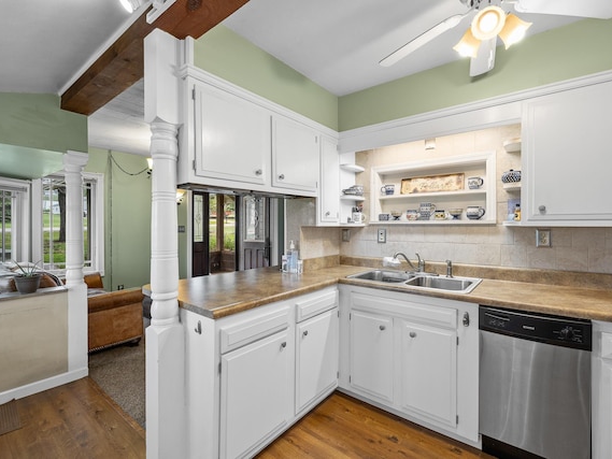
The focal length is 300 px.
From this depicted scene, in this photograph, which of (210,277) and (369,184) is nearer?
(210,277)

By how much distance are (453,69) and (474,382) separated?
229 centimetres

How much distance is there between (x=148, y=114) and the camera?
5.43ft

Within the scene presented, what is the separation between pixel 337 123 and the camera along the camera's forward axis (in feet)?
10.0

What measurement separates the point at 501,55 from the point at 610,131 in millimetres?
891

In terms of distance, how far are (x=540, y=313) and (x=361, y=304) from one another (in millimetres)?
1105

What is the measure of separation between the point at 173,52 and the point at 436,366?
2.50 metres

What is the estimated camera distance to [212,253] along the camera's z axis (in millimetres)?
5516

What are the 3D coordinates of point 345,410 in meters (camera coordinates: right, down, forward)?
(0.30, 1.36, 2.29)

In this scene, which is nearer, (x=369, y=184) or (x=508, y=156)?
(x=508, y=156)

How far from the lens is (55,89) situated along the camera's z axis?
2.65 meters

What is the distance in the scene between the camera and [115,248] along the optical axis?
5.12 meters

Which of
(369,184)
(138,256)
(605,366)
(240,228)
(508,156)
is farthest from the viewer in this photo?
(138,256)

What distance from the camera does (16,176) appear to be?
13.1 feet

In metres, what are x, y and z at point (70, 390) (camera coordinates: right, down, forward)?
(-2.02, 1.39, 2.65)

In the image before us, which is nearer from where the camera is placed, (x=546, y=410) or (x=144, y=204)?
(x=546, y=410)

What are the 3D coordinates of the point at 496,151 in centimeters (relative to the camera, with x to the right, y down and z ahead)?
(154, -64, 243)

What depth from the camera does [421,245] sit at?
2.83 metres

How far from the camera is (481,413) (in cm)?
184

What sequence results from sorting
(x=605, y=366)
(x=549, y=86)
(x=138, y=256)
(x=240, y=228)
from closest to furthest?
(x=605, y=366) → (x=549, y=86) → (x=240, y=228) → (x=138, y=256)

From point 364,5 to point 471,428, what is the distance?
265cm

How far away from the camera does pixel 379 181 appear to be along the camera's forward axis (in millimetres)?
3066

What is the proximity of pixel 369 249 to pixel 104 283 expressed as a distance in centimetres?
441
